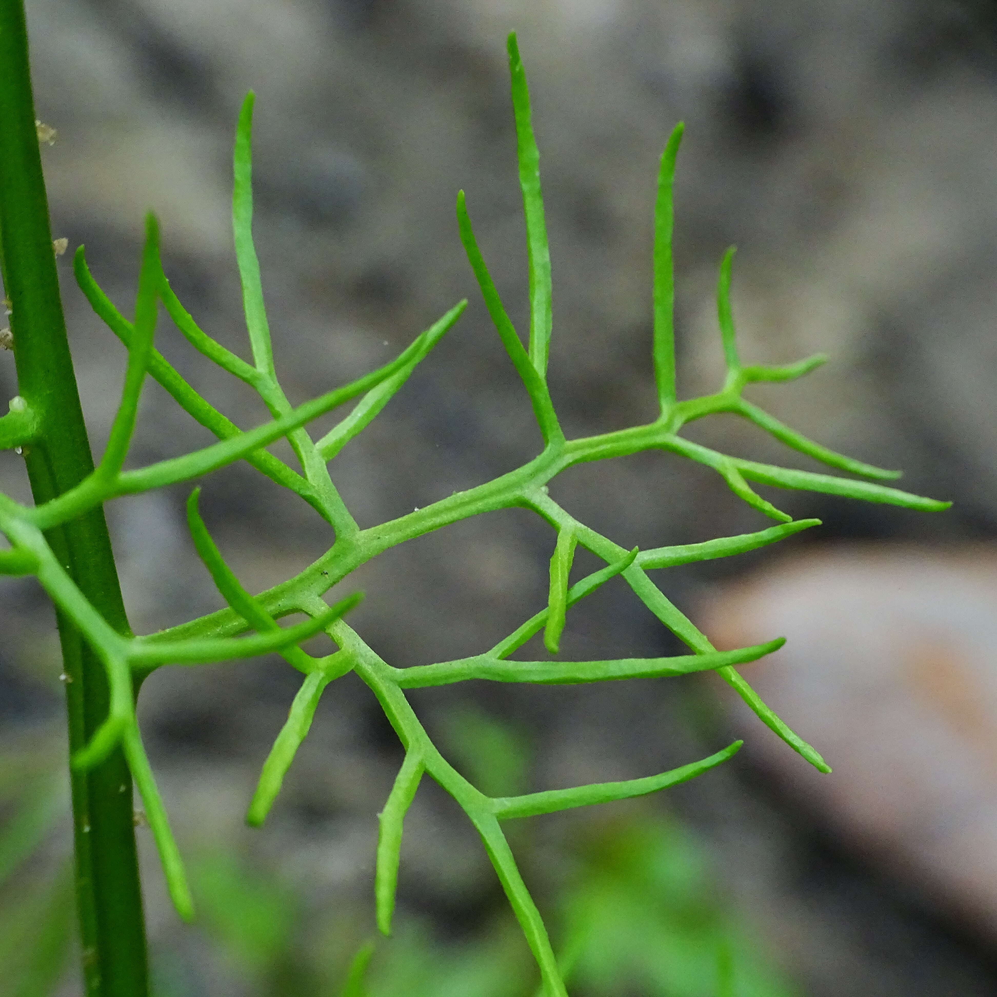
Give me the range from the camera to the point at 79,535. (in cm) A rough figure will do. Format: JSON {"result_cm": 4}
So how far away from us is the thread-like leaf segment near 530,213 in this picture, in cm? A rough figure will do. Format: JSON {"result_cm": 5}
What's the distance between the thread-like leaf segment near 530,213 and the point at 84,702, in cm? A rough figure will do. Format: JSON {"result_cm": 2}
